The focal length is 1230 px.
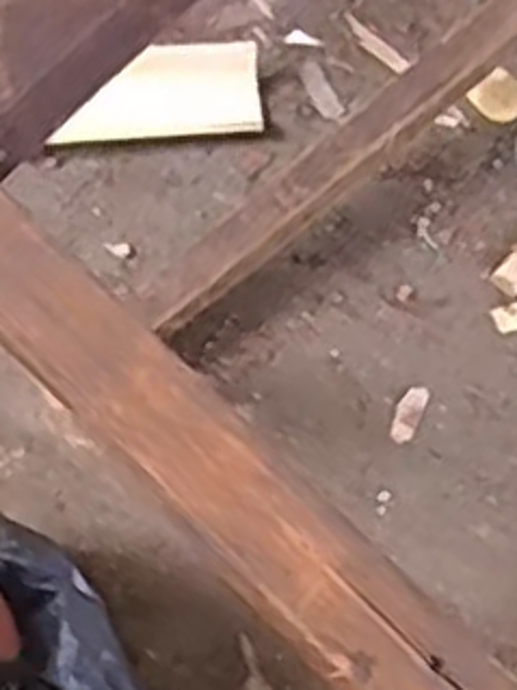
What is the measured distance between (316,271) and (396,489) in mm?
125

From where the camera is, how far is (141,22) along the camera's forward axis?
36.3cm

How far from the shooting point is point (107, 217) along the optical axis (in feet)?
2.194

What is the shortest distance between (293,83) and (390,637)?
0.451m

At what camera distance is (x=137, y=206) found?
671 millimetres

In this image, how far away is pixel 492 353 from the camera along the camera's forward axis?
64.4cm

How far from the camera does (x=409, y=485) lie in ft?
2.031

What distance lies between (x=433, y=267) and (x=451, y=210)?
0.035 meters

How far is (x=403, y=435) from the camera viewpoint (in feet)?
2.061

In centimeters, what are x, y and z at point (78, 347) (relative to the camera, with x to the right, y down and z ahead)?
(-4.6, 0.1, 31.9)

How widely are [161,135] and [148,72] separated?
1.31 inches

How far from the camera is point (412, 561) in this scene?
0.603 metres

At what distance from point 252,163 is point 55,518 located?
219mm

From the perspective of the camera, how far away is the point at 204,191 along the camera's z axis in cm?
67.4

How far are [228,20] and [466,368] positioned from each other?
239 mm

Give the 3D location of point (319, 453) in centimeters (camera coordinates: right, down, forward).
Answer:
(3.1, 5.5, 62.4)

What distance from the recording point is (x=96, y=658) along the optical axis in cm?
48.4

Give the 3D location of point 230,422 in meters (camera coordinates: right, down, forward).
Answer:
(-0.007, 0.020, 0.315)
